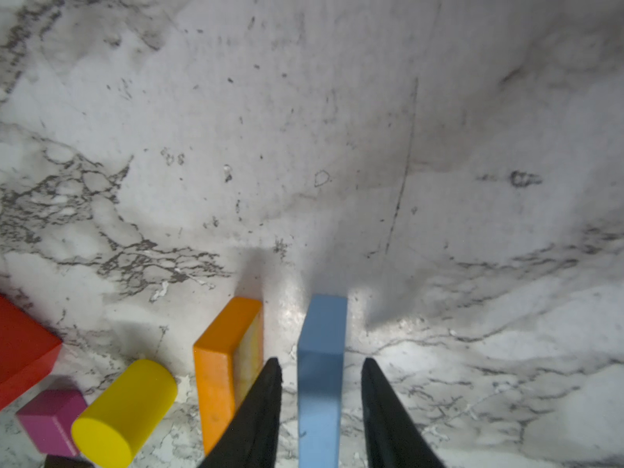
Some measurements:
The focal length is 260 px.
How far does the orange brick located at (226, 356) sit from the blue brick located at (322, 324)?

0.033 m

please estimate depth for the orange brick located at (226, 356)

0.089 m

Can you tell if the spot at pixel (166, 412) is more than 0.09 m away from the camera?

Yes

Quick one: depth of the blue brick located at (322, 324)?

0.091 m

Depth check: which is nearer the camera, the spot at pixel (253, 324) or the spot at pixel (72, 395)?

The spot at pixel (253, 324)

Roughly how far is the spot at pixel (328, 337) from the spot at pixel (159, 147) in the actual scene?

0.091 m

More than 0.03 m between the camera and the spot at pixel (432, 107)?

Yes

What's the depth of the spot at pixel (159, 147) in this frame?

0.102 m

